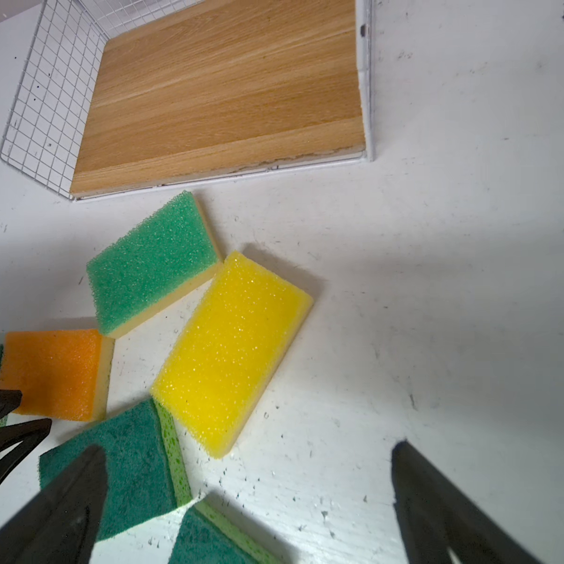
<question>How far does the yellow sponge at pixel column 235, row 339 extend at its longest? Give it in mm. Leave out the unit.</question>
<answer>113</answer>
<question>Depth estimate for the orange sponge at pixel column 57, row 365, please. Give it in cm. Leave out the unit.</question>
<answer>27.2</answer>
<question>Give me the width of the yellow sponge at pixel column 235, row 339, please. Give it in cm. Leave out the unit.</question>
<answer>7.0</answer>
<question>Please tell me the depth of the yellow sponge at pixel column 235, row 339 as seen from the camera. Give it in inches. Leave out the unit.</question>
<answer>8.4</answer>
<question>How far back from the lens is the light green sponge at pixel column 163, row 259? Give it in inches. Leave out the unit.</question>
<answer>10.0</answer>
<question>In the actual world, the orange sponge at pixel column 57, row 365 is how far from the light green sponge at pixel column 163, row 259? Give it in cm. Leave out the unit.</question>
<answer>12.9</answer>
